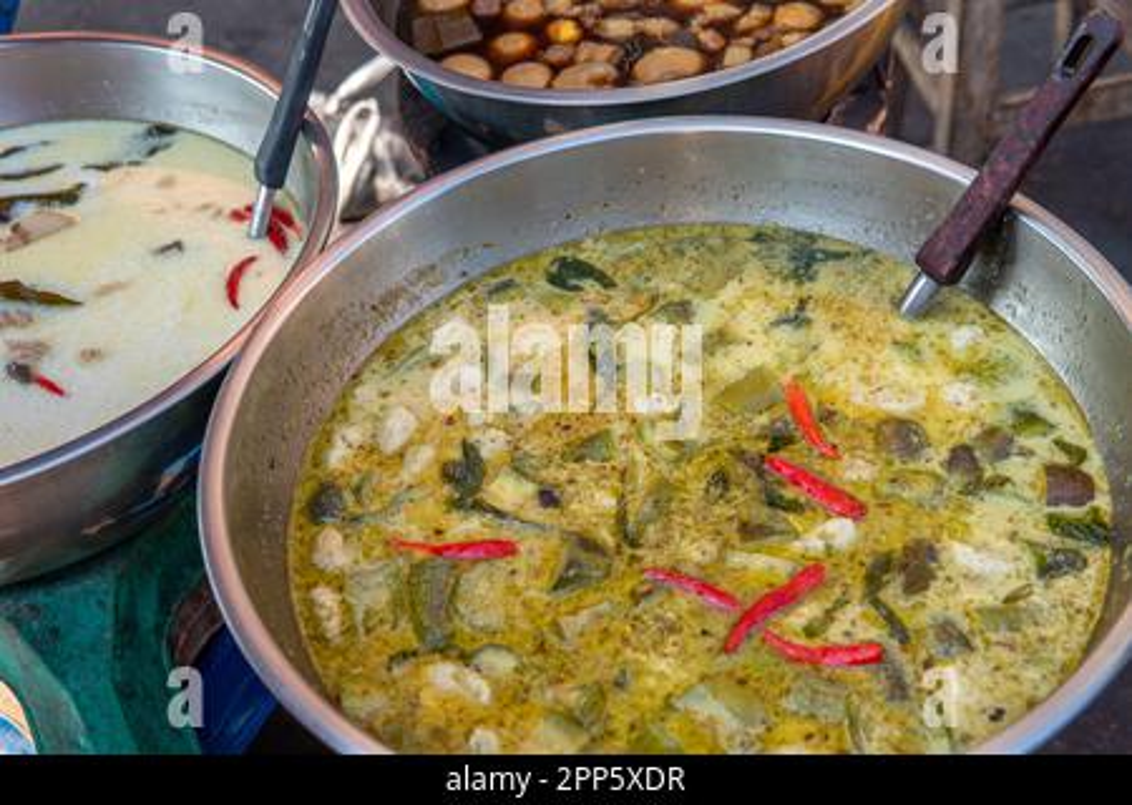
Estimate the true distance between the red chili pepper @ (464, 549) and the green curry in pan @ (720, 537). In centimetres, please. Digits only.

11.6

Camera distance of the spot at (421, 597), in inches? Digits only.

35.0

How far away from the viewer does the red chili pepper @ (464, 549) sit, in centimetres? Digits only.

90.0

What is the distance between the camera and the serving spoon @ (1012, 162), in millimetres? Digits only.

891

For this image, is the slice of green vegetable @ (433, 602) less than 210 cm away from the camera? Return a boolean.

True

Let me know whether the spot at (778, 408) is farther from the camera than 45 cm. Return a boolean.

True

